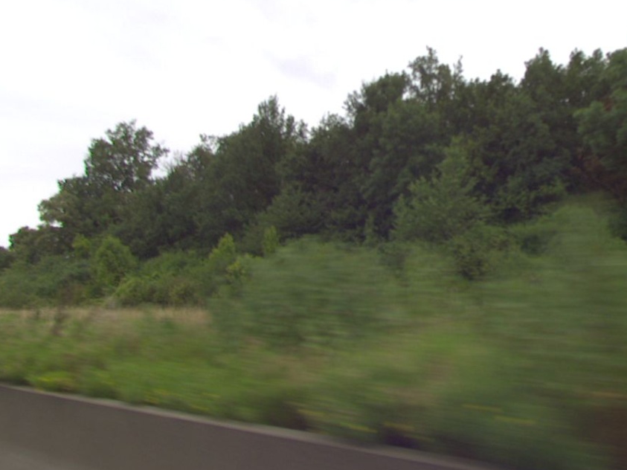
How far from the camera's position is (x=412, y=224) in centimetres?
4092

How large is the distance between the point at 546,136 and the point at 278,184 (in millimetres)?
30283

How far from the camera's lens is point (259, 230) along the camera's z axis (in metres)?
58.2

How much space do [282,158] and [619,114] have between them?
224ft

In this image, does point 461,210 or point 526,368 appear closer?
point 526,368

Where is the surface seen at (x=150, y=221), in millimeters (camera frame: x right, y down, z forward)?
(-16082, -1212, 75990)

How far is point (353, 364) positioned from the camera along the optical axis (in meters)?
5.35

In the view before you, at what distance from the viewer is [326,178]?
203ft

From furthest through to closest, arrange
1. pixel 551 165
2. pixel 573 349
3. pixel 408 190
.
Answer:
pixel 408 190 > pixel 551 165 > pixel 573 349

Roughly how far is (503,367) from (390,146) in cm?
4767

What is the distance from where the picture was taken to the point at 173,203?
243ft

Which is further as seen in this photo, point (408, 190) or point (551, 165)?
point (408, 190)

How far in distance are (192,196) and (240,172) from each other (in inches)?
312

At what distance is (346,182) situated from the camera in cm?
5692

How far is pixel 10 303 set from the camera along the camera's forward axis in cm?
7267

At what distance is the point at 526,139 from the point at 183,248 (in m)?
36.6

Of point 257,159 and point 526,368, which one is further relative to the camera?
point 257,159

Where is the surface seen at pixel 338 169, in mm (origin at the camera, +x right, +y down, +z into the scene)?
(2030, -4952, 58249)

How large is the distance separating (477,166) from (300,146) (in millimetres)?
18352

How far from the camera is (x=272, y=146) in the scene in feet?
227

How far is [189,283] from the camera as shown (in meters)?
53.1

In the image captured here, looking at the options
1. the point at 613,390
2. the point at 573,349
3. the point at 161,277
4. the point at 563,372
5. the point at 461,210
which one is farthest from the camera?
the point at 161,277

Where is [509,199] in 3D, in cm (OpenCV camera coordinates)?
(1215, -215, 4532)
